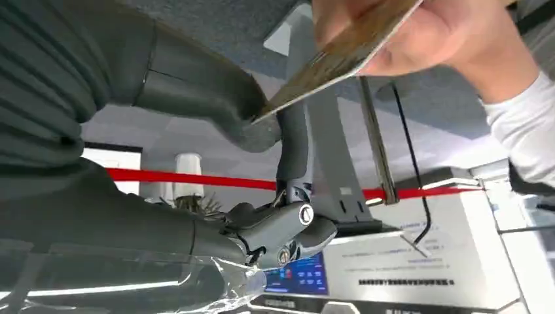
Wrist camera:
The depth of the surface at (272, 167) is 381 centimetres.
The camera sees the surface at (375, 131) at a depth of 146 centimetres.
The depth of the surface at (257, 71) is 176 centimetres.
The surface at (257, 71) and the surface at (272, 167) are 215 centimetres apart.
